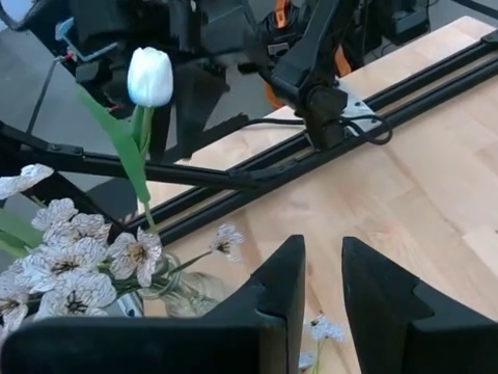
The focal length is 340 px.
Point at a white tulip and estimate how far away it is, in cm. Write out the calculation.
Pixel: (149, 71)
Endpoints: (150, 47), (150, 107)
Size in the image = 107 − 47 = 60 px
True size ≈ 4.2 cm
Distance = focal length × true size / size in the image = 340 × 4.2 / 60 = 23.8 cm
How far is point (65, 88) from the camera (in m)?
3.133
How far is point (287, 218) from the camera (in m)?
0.492
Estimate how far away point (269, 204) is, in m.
0.520
